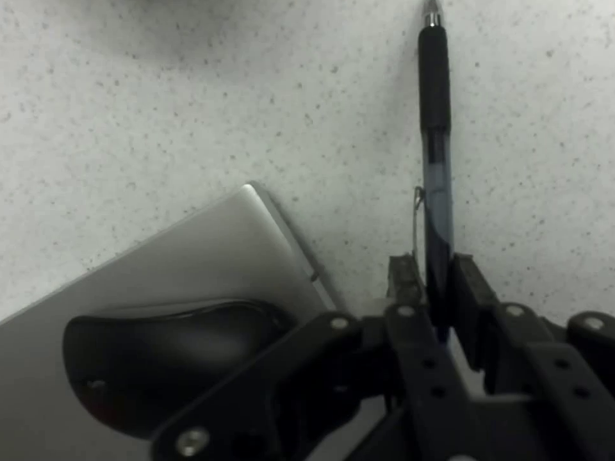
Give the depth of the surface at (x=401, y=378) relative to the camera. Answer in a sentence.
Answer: From the viewpoint of this photo, the surface at (x=401, y=378) is 9.3 centimetres away.
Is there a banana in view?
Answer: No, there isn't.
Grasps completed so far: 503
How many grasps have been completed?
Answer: 503 grasps
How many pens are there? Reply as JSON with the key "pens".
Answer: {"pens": 1}
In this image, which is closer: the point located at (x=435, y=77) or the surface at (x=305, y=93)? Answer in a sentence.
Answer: Looking at the point located at (x=435, y=77) and the surface at (x=305, y=93), the camera sits closer to the point located at (x=435, y=77).
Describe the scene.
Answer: A dark gripper reaches in from the bottom edge over a pale, speckled surface, with a pen between its fingers. At the lower left, a glossy black object that looks like a computer mouse rests on a flat silver-grey item with a rounded corner.
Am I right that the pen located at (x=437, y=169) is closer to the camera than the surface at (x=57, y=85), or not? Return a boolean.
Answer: true
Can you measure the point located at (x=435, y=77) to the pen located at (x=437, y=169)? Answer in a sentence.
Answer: Taking depth into account, the point located at (x=435, y=77) and the pen located at (x=437, y=169) are 3.5 centimetres apart.
